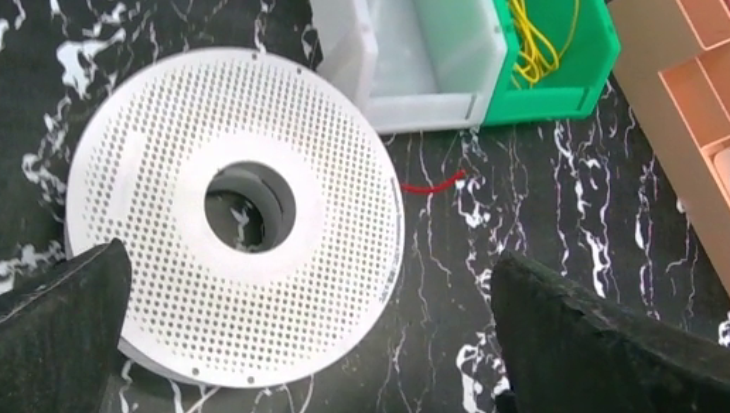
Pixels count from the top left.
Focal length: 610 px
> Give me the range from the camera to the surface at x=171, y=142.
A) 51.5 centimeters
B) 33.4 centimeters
B)
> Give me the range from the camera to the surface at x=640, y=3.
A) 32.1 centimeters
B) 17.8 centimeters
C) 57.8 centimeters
C)
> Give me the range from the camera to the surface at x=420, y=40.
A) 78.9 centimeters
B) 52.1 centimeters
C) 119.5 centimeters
B)
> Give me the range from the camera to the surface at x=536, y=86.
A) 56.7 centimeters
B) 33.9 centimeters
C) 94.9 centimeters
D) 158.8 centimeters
A)
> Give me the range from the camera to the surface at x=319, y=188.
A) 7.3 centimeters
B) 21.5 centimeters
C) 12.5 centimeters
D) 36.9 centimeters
D)
